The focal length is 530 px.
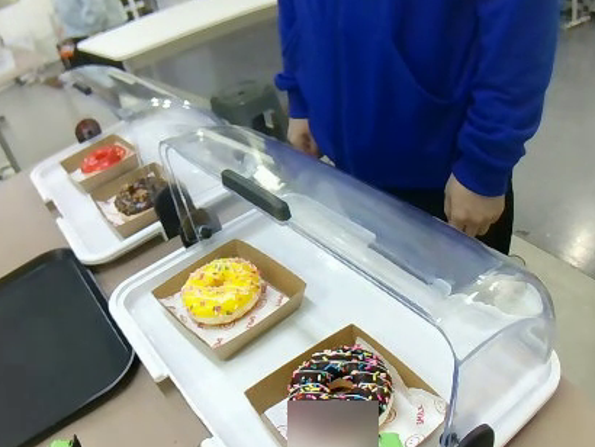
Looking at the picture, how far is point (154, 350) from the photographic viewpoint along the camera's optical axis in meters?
0.536

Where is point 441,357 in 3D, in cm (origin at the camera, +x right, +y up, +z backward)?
(14.3, -12.8, -48.8)

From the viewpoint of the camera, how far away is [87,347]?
1.930 ft

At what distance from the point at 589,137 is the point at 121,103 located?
7.833 ft

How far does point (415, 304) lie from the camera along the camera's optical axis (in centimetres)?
32.0

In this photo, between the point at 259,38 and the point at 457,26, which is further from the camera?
the point at 259,38

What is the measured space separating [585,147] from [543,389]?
226.7 cm

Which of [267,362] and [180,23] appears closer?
[267,362]

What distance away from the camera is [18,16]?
4.354 meters

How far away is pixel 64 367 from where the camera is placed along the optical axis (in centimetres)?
56.8

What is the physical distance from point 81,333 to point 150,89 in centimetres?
37.1

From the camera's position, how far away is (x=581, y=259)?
5.551 feet

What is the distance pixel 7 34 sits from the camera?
436.6 centimetres

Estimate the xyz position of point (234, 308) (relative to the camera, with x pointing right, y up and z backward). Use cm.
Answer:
(-6.8, -9.1, -55.8)

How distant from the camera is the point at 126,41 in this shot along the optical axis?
1.954 meters

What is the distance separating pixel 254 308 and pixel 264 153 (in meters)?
0.172

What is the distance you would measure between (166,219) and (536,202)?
1724 mm

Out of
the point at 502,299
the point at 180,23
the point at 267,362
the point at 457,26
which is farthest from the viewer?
the point at 180,23

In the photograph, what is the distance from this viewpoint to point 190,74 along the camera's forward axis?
360.5cm

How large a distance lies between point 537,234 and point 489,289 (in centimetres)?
168.8

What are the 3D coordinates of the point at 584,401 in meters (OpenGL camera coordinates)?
(0.271, -0.157, -0.420)

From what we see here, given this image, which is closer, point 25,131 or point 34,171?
point 34,171

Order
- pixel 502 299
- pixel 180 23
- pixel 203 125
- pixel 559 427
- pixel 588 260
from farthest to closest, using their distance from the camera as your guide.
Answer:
pixel 180 23, pixel 588 260, pixel 203 125, pixel 559 427, pixel 502 299
